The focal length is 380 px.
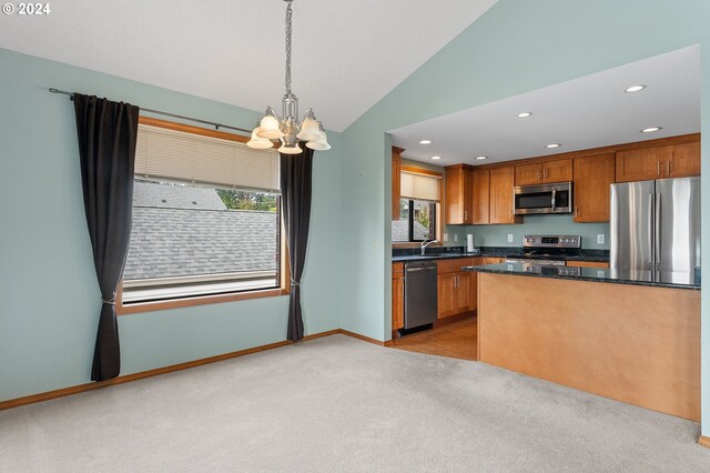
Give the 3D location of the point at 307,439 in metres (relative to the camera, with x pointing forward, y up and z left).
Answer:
(2.33, -1.25, 0.29)

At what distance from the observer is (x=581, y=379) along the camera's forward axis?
304 centimetres

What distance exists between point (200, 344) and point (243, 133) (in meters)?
2.19

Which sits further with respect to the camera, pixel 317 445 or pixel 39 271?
pixel 39 271

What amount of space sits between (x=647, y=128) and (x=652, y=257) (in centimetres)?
137

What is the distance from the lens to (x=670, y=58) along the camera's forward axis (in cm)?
246

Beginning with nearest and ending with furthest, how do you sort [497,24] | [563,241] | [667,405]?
[667,405], [497,24], [563,241]

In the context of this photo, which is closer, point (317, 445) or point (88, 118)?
point (317, 445)

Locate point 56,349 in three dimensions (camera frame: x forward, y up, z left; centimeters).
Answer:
(295, -88, 233)

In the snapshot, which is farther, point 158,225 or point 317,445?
point 158,225

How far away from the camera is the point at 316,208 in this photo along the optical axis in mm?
4633

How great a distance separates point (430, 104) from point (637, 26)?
1.66 m

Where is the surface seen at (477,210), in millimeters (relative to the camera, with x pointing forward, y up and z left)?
(6125, 422, -1984)

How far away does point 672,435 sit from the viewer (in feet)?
7.77

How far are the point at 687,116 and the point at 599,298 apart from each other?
2.10 meters

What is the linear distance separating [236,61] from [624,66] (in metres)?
3.03

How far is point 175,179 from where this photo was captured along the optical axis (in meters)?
3.55

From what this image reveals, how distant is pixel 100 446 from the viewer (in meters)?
2.25

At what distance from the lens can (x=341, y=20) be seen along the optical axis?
3.17 m

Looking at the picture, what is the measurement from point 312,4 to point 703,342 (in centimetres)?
355

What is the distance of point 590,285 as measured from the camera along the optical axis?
299 cm

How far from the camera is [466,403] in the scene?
281 cm

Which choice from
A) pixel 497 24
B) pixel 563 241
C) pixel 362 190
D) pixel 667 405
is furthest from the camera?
pixel 563 241
